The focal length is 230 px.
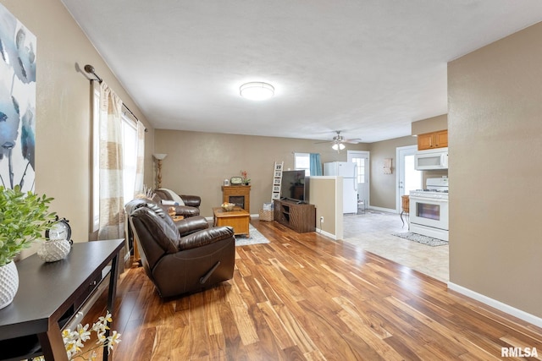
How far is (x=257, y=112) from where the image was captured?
4.42 meters

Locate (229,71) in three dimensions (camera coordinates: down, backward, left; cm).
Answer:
(-131, -273, 49)

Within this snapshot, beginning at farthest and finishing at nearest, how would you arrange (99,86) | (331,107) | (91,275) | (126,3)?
(331,107), (99,86), (126,3), (91,275)

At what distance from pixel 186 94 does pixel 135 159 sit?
4.78ft

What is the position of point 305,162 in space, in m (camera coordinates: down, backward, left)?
(-0.60, -7.62, -1.15)

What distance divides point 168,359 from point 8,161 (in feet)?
4.87

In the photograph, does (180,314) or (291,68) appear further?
(291,68)

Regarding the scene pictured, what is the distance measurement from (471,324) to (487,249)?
73cm

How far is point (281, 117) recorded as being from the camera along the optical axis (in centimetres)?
486

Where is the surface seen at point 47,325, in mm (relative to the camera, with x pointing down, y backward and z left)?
(453, -708, 697)

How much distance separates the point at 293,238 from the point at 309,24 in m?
3.54

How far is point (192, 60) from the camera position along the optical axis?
248cm

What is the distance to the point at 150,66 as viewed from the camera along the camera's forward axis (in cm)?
261

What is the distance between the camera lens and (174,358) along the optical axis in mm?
1513

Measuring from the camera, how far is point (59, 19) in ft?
5.41

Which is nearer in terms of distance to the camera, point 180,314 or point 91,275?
point 91,275

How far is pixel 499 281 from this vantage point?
6.79 feet

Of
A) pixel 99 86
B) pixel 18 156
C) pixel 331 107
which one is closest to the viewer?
pixel 18 156

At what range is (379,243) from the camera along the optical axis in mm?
4145

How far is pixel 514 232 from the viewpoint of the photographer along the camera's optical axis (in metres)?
1.99

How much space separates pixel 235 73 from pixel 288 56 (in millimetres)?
740

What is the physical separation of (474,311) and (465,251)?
56 cm

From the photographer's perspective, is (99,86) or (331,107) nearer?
(99,86)
